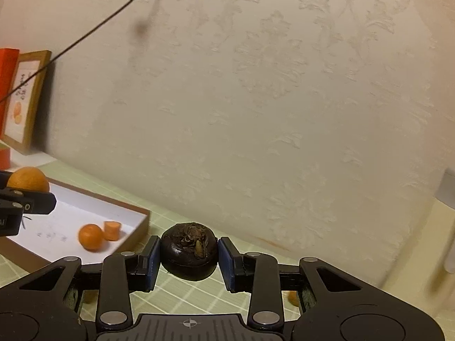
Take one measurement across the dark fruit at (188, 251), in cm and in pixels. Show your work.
Real size ≈ 3.2 cm
Edge pixels: (188, 222), (188, 280)
Apparent size = 280 - 222 = 58 px
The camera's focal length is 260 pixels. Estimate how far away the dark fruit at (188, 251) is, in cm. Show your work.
Distance from the camera = focal length · real size / apparent size = 260 · 3.2 / 58 = 14.3 cm
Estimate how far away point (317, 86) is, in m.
0.405
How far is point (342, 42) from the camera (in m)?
0.361
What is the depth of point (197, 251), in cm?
13.2
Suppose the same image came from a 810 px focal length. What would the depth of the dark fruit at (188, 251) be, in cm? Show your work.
Distance from the camera = focal length · real size / apparent size = 810 · 3.2 / 58 = 44.7 cm
